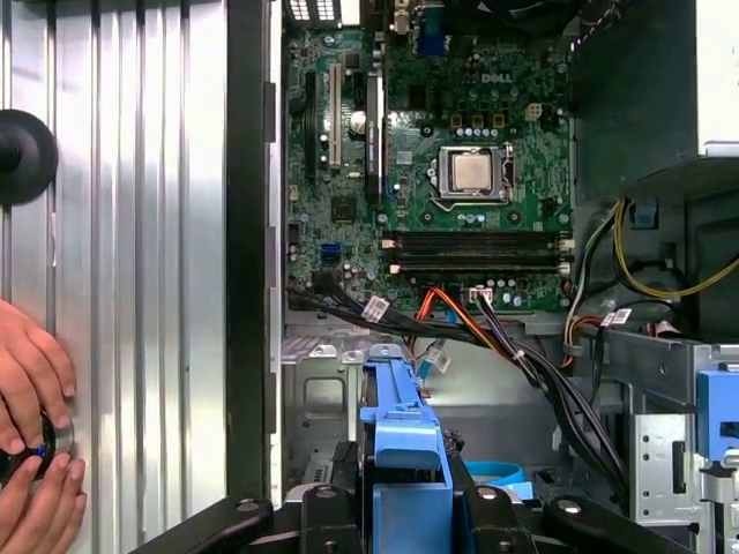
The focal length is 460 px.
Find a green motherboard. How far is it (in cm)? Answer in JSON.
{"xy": [491, 97], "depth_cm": 39.4}
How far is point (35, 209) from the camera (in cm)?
40.6
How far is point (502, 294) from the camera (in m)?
0.392
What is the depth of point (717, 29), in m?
0.254
